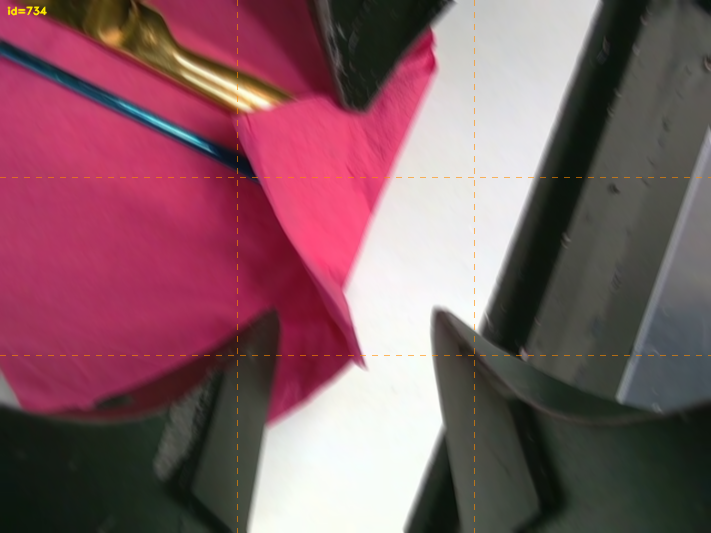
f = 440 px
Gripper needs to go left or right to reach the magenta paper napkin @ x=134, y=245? left
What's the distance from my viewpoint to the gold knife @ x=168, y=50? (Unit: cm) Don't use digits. fifteen centimetres
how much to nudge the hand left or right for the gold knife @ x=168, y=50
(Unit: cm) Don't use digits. six centimetres to the left
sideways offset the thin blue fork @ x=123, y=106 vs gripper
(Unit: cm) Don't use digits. eight centimetres to the left
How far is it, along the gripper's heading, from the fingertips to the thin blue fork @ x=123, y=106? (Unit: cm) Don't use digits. five centimetres
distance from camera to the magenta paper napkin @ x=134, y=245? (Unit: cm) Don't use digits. fifteen centimetres
